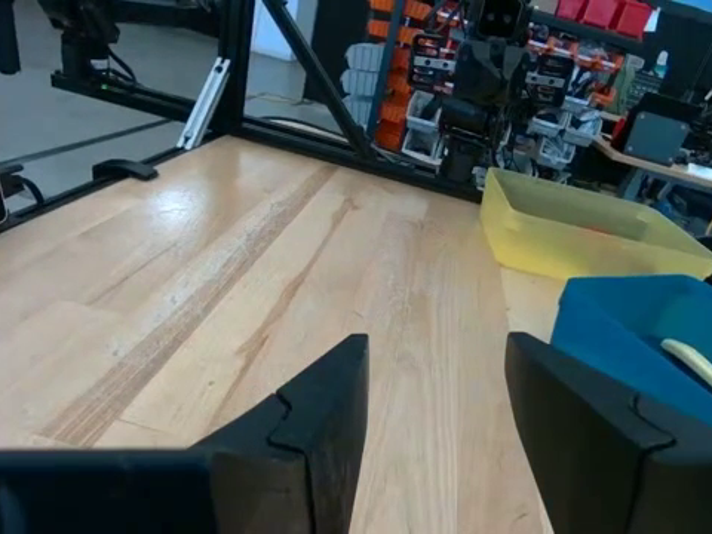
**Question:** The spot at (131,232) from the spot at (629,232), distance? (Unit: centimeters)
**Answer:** I'd say 65.0 centimeters.

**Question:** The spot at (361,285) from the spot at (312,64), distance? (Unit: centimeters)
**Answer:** I'd say 40.1 centimeters.

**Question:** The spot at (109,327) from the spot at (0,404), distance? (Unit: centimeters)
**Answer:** I'd say 7.4 centimeters.

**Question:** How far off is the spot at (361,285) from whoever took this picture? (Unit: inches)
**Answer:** The camera is 17.6 inches from the spot at (361,285).

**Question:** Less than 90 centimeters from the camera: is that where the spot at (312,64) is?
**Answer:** yep

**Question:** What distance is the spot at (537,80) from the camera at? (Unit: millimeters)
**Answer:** The camera is 535 millimeters from the spot at (537,80).

